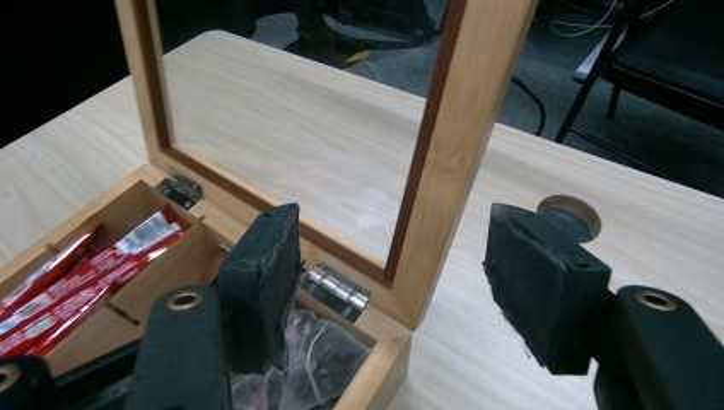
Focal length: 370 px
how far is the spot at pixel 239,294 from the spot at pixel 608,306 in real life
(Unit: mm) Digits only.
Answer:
64
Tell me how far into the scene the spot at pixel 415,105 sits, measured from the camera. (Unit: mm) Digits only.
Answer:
146
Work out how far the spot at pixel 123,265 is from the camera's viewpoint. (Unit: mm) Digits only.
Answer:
229
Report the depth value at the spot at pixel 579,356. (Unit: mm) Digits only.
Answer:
68
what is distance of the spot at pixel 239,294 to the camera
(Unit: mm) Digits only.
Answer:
62
